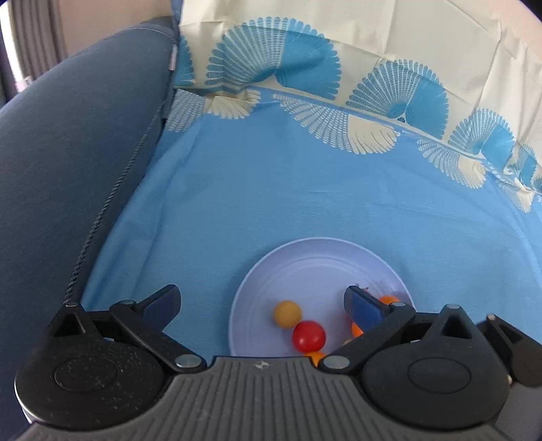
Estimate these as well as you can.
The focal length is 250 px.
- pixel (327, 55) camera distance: 38.0 cm
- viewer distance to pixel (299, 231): 28.9 cm
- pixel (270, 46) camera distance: 36.6 cm
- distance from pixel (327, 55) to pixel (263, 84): 13.6 cm
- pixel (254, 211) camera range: 29.6 cm
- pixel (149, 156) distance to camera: 32.5 cm
